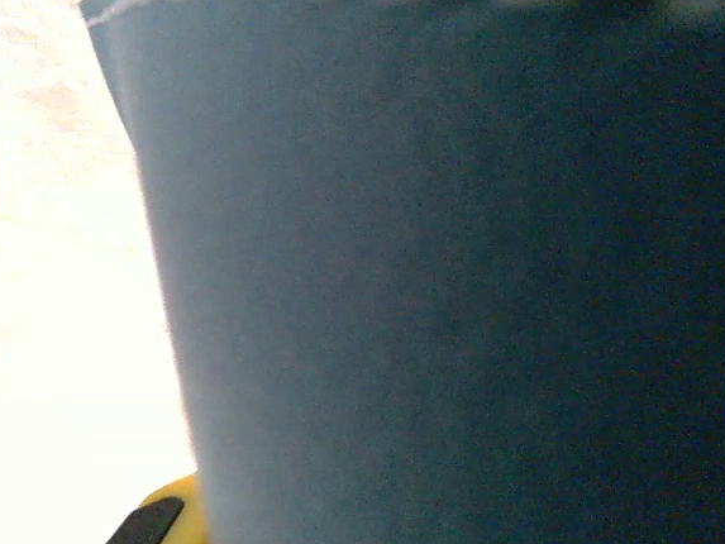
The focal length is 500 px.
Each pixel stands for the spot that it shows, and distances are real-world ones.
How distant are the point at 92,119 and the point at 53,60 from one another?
0.212ft

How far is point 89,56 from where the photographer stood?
451mm

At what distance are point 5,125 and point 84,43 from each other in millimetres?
165

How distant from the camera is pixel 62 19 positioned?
0.450 meters

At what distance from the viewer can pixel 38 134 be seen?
352mm

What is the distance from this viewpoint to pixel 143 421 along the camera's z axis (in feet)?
0.957

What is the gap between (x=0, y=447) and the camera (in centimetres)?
22.9

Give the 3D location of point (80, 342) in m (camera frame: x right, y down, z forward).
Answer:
(-0.168, 0.042, 0.289)

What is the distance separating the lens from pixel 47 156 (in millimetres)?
348

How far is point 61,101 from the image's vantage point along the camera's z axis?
1.277 feet

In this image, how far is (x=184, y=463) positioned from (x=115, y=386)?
62 millimetres

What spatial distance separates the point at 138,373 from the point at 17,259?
0.099 m

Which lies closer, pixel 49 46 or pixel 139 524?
pixel 139 524

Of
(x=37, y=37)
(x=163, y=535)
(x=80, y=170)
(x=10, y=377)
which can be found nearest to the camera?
(x=163, y=535)

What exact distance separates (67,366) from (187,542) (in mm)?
266

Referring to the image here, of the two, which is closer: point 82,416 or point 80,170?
point 82,416

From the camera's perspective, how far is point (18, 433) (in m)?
0.238

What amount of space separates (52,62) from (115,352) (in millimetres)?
273

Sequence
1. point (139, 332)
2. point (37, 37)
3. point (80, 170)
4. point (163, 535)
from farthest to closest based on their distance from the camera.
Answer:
point (37, 37) > point (80, 170) > point (139, 332) > point (163, 535)

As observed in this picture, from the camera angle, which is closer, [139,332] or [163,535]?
[163,535]

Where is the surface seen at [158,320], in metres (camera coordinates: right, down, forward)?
(-0.142, 0.034, 0.343)

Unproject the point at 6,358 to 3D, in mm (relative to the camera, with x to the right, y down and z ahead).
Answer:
(-186, 45, 253)

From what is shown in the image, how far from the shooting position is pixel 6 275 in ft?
0.910
